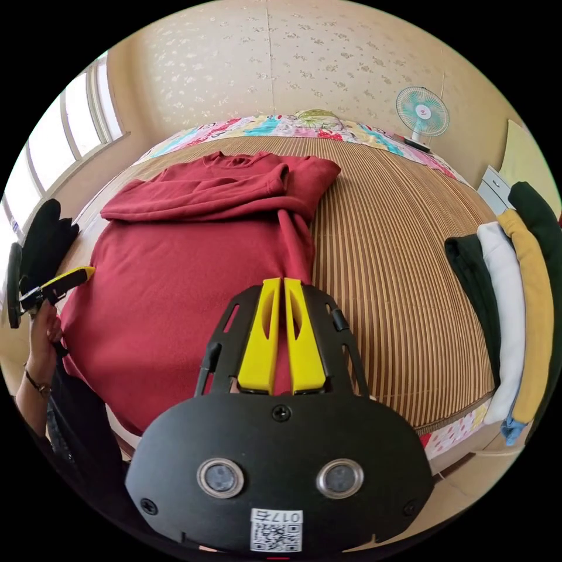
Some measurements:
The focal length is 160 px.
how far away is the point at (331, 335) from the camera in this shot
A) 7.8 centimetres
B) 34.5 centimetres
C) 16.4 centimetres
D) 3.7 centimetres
A
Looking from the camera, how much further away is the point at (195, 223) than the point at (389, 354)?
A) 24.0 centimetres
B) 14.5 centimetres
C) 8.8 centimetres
C
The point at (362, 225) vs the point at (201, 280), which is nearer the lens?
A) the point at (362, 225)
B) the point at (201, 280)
B
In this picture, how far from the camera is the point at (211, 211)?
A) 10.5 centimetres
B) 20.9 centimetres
B
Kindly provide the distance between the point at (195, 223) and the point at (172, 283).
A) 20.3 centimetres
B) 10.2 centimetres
B
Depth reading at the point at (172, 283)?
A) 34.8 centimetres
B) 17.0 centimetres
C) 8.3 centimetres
B
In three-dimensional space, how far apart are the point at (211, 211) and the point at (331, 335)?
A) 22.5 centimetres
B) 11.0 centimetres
A
